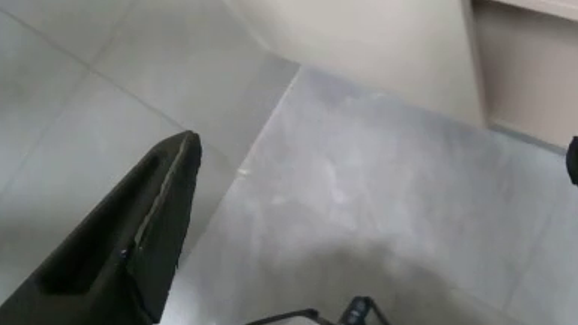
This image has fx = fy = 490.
* **farther from lens, the point at (x=455, y=192) or the point at (x=246, y=122):** the point at (x=246, y=122)
* **the point at (x=162, y=5) depth value:** 693 mm
* **point-to-point distance the point at (x=256, y=150)–the point at (x=309, y=319):** 429 mm
* **the point at (x=385, y=273)–the point at (x=455, y=192) distance:** 179 mm
